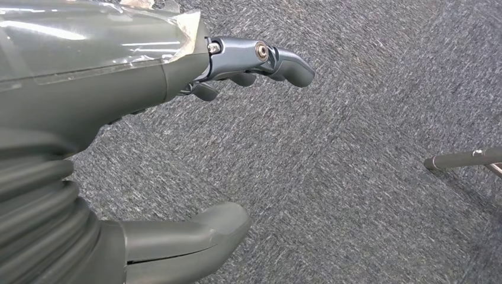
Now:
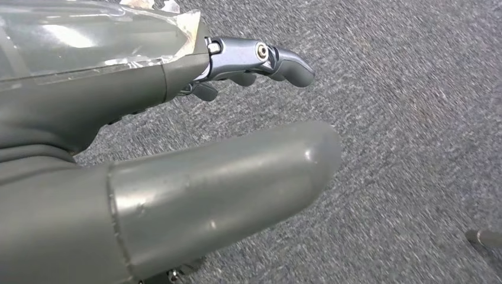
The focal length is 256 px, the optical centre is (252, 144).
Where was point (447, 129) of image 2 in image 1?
[390, 74]
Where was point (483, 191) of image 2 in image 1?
[431, 122]
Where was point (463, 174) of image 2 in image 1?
[411, 111]
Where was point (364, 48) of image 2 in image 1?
[301, 14]
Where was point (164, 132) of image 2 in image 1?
[125, 137]
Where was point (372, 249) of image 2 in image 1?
[348, 198]
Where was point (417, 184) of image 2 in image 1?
[374, 130]
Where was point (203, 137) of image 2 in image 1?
[165, 133]
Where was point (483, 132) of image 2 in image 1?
[421, 70]
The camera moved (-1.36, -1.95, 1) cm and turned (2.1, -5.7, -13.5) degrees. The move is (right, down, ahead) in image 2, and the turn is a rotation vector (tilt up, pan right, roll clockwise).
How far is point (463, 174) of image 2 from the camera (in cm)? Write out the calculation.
Same point in image 1: (411, 111)
Lens distortion: small
With the camera's turn undone = (411, 111) rotated by (-2.1, 5.7, 13.5) degrees = (451, 162)
Parallax in x = 451 - 463 = -12 px
Pixels from centre = 451 - 252 = 199 px
Depth = (focal length × move right - pixels from centre × move ahead) / parallax = (256 × (-1.36) - 199 × 1) / (-12) = (-348.16 - 199) / (-12) = -547.16 / (-12) = 45.6 cm
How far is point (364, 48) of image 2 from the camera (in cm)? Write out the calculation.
Same point in image 1: (301, 14)
Lens distortion: small
With the camera's turn undone = (301, 14) rotated by (-2.1, 5.7, 13.5) degrees = (355, 40)
Parallax in x = 355 - 364 = -9 px, too small to triangulate
Depth ≈ 47.5 cm
